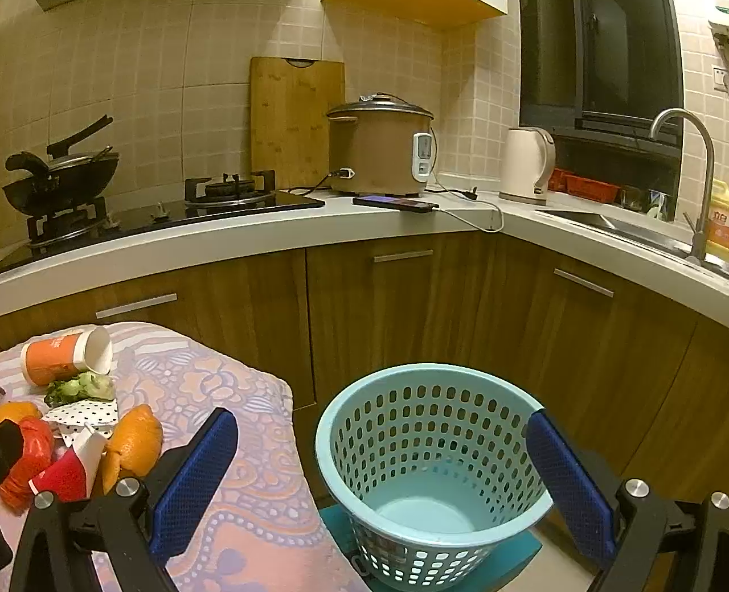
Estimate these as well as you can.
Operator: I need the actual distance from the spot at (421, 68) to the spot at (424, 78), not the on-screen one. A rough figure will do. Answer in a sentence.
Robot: The 3D distance between the spot at (421, 68) and the spot at (424, 78) comes to 0.04 m.
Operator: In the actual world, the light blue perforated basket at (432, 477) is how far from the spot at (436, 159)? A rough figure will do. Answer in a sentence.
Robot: The segment joining the light blue perforated basket at (432, 477) and the spot at (436, 159) has a length of 1.19 m.
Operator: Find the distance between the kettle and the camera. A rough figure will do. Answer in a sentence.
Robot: The distance between the lens and the kettle is 0.91 m.
